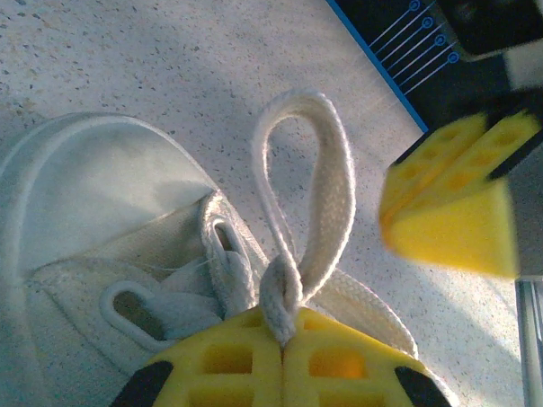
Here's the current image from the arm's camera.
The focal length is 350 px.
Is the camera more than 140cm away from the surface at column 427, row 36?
nope
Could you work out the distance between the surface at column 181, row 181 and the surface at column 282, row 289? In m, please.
0.063m
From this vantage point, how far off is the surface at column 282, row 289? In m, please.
0.074m
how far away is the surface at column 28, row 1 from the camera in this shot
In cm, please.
18.0cm
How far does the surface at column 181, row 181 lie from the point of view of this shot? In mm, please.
121mm
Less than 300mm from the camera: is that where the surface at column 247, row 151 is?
yep
